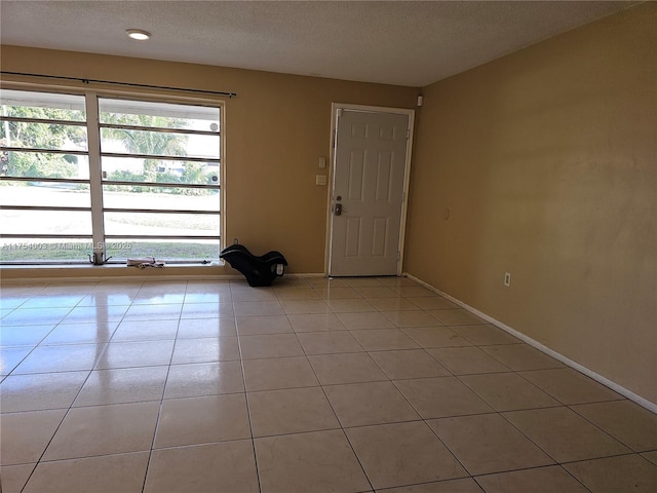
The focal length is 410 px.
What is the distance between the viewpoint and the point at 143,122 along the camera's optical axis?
180 inches

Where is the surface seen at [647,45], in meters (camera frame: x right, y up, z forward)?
(1.90, 1.20, 2.42)

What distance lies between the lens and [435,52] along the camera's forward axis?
364 cm

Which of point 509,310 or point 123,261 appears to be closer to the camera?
point 509,310

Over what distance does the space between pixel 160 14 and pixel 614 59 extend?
125 inches

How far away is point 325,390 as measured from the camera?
2420 mm

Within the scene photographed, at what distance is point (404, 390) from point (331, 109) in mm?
3480

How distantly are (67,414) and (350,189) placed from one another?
3722 mm

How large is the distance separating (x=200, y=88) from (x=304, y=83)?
116cm

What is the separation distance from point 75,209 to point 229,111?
202 cm

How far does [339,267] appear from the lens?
5195 millimetres

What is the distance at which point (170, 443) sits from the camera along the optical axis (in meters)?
1.90

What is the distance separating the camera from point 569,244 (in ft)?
9.68

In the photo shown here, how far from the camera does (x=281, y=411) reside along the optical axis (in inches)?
86.1

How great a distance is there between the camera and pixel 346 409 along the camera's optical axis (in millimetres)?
2242

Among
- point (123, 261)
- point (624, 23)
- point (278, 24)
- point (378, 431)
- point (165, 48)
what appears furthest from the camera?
point (123, 261)

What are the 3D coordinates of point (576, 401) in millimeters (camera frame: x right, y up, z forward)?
(1486, -926, 2439)

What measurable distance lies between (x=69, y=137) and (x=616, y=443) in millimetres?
5341

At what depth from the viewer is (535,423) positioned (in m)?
2.18

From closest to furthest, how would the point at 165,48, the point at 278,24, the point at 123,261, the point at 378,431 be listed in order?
the point at 378,431 < the point at 278,24 < the point at 165,48 < the point at 123,261

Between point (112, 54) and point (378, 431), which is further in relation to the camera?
point (112, 54)

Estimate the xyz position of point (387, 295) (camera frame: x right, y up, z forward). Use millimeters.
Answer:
(658, -544, 4539)

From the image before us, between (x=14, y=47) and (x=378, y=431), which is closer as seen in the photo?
(x=378, y=431)
